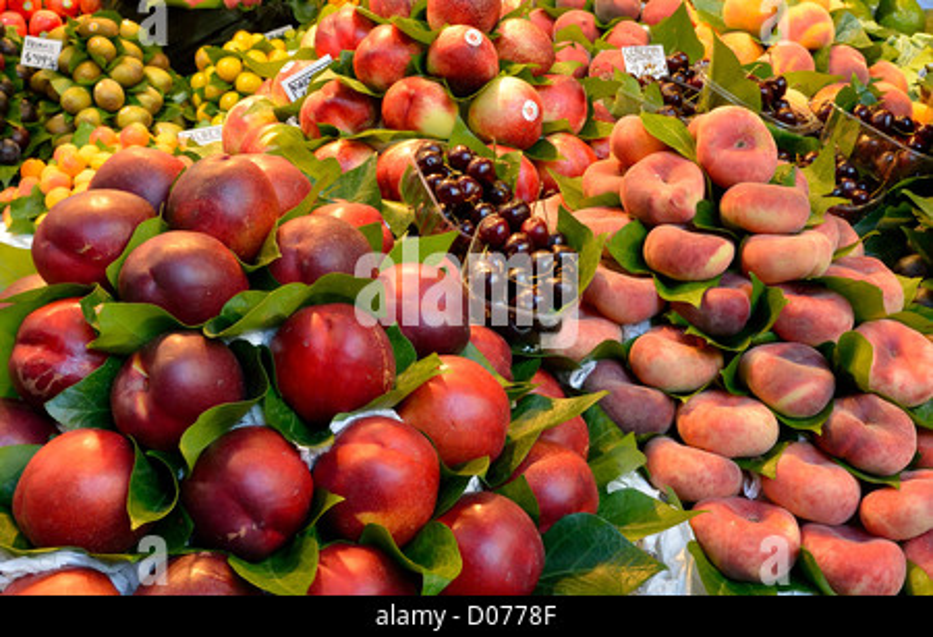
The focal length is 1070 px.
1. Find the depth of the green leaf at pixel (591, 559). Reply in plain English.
57.2 cm from the camera.
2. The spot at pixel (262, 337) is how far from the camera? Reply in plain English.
Its depth is about 55.7 cm.
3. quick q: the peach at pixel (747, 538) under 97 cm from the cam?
yes
